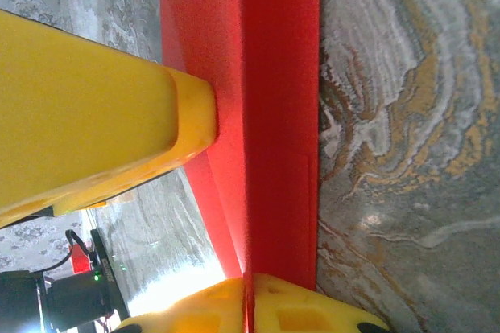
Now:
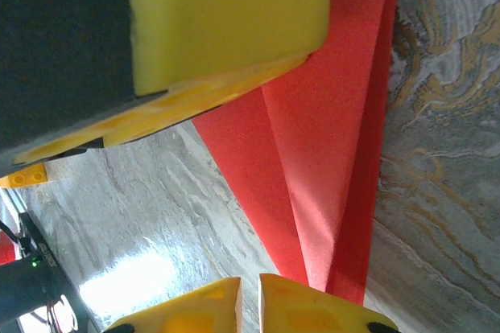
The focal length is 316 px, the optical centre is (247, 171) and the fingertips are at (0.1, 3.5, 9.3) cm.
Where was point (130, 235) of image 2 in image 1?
[154, 265]
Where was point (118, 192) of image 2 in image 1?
[146, 224]
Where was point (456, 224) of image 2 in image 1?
[400, 321]
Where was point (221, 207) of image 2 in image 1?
[210, 253]
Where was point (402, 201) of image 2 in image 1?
[349, 281]
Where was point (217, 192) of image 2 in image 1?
[207, 238]
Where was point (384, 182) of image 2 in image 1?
[331, 256]
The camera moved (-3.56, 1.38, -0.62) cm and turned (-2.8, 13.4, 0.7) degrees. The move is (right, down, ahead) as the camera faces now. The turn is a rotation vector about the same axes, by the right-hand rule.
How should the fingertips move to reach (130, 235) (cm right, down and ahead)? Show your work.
Same point in image 1: (154, 265)
Lens distortion: small
Corrected for the turn = (154, 265) rotated by (2.8, -13.4, -0.7) degrees = (69, 259)
Disparity in x = 69 - 130 = -61 px
Pixels from centre = 69 - 247 = -178 px
Depth = (focal length × move right - pixels from centre × move ahead) / disparity = (316 × (-3.56) - (-178) × (-0.62)) / (-61) = (-1124.96 - 110.36) / (-61) = -1235.32 / (-61) = 20.3 cm
Right of the camera = (x - centre x) × depth / focal length = (130 - 247) × 20.3 / 316 = -7.5 cm
Down from the camera = (y - centre y) × depth / focal length = (235 - 171) × 20.3 / 316 = 4.1 cm
From the fingertips = (right, down, depth) - fingertips = (-7.5, 4.1, 20.3) - (0.1, 3.5, 9.3) = (-7.6, 0.6, 11.0) cm
Between the fingers? no
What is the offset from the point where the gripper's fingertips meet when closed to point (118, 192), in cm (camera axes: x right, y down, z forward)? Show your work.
Same point in image 1: (146, 224)
Lens distortion: small
Corrected for the turn = (146, 224) rotated by (2.8, -13.4, -0.7) degrees = (58, 215)
Disparity in x = 58 - 118 = -60 px
Pixels from centre = 58 - 247 = -189 px
Depth = (focal length × move right - pixels from centre × move ahead) / disparity = (316 × (-3.56) - (-189) × (-0.62)) / (-60) = (-1124.96 - 117.18) / (-60) = -1242.14 / (-60) = 20.7 cm
Right of the camera = (x - centre x) × depth / focal length = (118 - 247) × 20.7 / 316 = -8.5 cm
Down from the camera = (y - centre y) × depth / focal length = (192 - 171) × 20.7 / 316 = 1.4 cm
From the fingertips = (right, down, depth) - fingertips = (-8.5, 1.4, 20.7) - (0.1, 3.5, 9.3) = (-8.6, -2.1, 11.4) cm
Between the fingers? no
